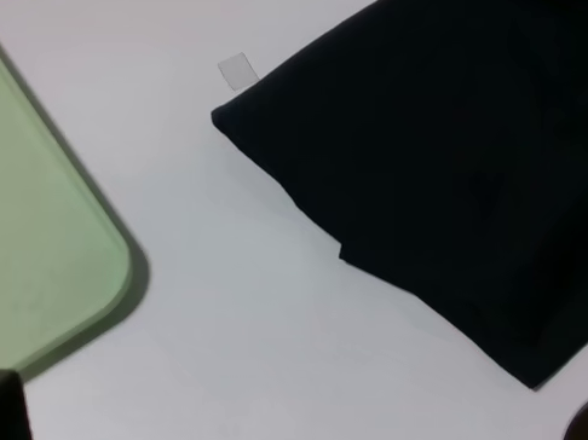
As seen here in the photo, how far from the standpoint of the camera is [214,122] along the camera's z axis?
0.450 metres

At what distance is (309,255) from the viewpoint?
1.334 ft

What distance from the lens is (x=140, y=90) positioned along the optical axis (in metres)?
0.482

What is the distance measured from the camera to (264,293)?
398 millimetres

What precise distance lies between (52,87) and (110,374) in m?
0.207

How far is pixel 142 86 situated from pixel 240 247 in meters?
0.142

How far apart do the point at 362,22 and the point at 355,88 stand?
2.09 inches

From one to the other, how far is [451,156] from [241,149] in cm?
12.2

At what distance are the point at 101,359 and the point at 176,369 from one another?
41 mm

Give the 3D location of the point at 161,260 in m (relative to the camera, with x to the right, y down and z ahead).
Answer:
(-0.075, 0.023, 0.416)

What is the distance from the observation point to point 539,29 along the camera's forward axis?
0.454 m

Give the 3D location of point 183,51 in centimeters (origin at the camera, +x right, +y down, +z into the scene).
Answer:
(-7.4, -11.3, 49.6)

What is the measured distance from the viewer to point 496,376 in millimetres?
362

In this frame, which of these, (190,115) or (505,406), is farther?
(190,115)

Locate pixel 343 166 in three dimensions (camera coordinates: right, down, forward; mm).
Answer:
(28, -31, 422)

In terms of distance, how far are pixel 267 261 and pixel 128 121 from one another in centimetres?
13.9

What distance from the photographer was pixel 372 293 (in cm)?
39.1

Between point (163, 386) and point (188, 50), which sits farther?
point (188, 50)

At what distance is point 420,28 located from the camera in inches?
18.20

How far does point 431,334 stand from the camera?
376 millimetres

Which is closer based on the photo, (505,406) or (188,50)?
(505,406)
